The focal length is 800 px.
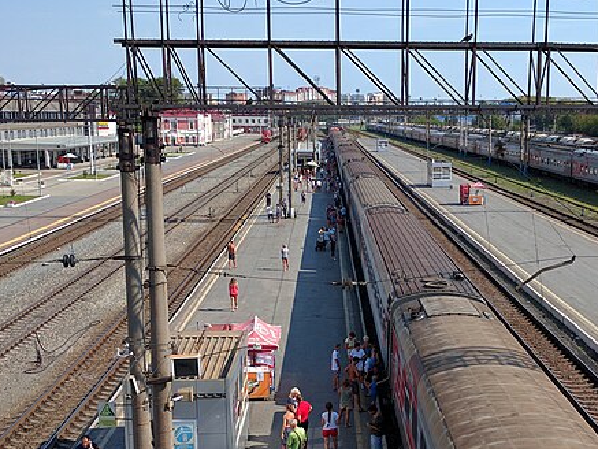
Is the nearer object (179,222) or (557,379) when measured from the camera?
(557,379)

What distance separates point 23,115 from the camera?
18.1 meters

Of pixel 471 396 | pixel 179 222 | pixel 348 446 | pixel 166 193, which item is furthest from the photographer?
pixel 166 193

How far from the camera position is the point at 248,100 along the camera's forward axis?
16.8 m

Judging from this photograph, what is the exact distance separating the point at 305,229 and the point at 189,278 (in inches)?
610

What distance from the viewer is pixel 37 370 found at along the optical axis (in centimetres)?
2201

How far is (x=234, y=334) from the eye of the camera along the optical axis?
54.6ft

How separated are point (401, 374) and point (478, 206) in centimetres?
3911

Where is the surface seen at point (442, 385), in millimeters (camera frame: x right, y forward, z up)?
(2077, 11325, -2327)

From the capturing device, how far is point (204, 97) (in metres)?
16.3

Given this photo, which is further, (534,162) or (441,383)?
(534,162)

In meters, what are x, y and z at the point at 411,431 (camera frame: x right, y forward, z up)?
(1.86, 12.99, -3.45)

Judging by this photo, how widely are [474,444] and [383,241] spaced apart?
46.3 feet

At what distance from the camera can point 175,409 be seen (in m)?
14.0

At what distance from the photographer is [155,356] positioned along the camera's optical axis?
11644 mm

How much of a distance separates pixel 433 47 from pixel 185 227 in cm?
3264

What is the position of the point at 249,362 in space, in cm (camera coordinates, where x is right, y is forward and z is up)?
(-115, 1880, -323)

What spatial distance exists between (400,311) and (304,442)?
348 cm

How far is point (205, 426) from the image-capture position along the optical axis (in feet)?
45.7

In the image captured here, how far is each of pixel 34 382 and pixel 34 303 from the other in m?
9.05

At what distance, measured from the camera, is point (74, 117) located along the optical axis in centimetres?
1587

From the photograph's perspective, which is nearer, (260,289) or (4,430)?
(4,430)

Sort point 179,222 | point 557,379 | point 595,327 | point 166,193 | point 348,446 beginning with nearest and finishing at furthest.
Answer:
point 348,446, point 557,379, point 595,327, point 179,222, point 166,193
